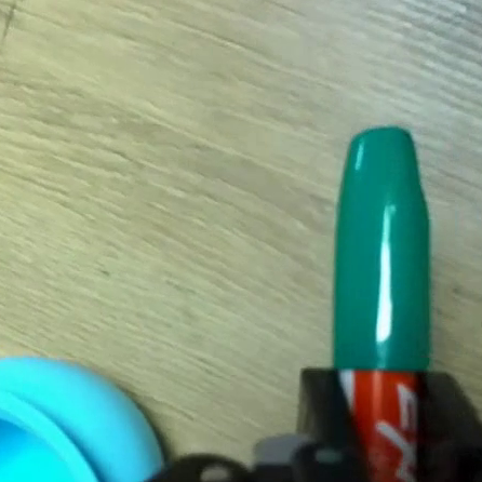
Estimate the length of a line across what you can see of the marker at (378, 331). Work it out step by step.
True size ≈ 2.0 cm
Endpoints: (333, 331), (429, 331)
Apparent size = 429 − 333 = 96 px
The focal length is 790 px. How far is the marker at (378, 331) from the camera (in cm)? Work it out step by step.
Distance from the camera = focal length × true size / apparent size = 790 × 2.0 / 96 = 16.5 cm
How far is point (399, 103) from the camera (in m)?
0.252
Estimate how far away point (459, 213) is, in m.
0.252
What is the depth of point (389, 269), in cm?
16.4
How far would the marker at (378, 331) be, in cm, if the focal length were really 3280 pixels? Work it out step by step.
Distance from the camera = focal length × true size / apparent size = 3280 × 2.0 / 96 = 68.3 cm
